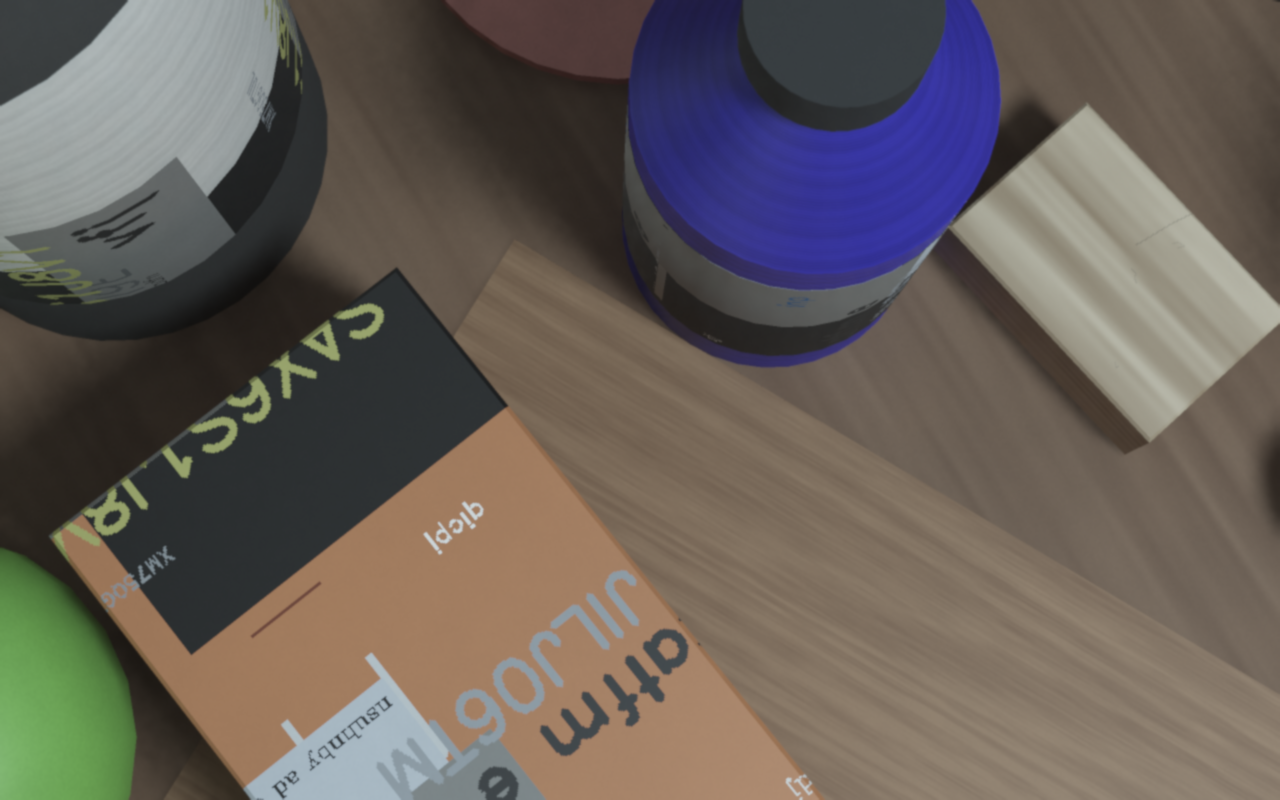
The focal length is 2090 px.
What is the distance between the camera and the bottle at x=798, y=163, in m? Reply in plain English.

The bottle at x=798, y=163 is at a depth of 0.33 meters.

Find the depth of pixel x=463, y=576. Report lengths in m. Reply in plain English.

Pixel x=463, y=576 appears at a camera distance of 0.37 meters.

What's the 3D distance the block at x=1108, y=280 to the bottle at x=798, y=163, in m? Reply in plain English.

From the block at x=1108, y=280 to the bottle at x=798, y=163 it is 0.12 meters.

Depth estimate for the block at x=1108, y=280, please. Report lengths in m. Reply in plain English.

The estimated depth of the block at x=1108, y=280 from the camera is 0.42 meters.

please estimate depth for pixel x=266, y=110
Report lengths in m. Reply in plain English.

The camera is separated from pixel x=266, y=110 by 0.37 meters.

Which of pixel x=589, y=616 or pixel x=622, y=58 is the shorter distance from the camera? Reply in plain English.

Comparing pixel x=589, y=616 and pixel x=622, y=58, the smaller distance from the camera belongs to pixel x=589, y=616.

